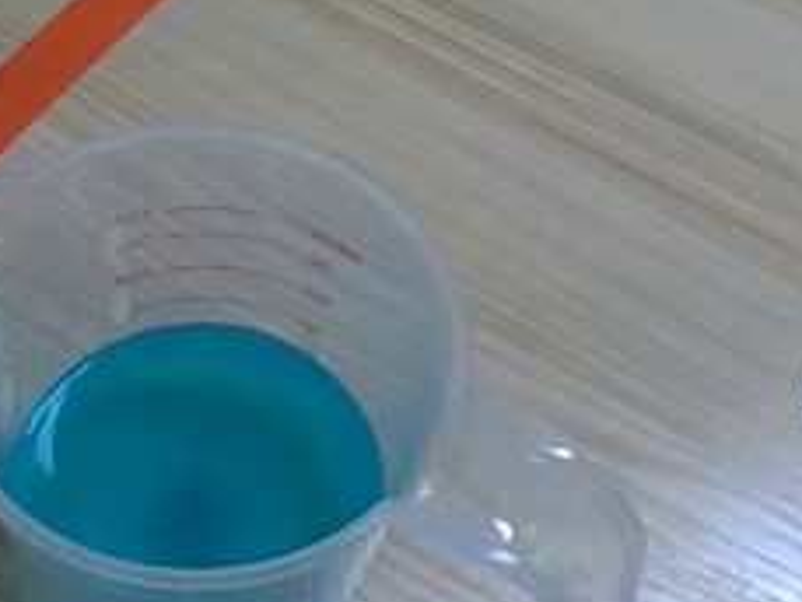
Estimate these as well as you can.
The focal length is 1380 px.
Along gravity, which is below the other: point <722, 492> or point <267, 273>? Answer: point <722, 492>
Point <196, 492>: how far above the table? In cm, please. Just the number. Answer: 3.0
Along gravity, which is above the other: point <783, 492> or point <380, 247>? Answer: point <380, 247>
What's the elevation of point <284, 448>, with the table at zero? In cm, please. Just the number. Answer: 2.7
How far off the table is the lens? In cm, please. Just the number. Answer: 29.4
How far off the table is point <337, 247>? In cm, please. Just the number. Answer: 6.9
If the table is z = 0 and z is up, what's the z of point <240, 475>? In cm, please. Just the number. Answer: 2.8
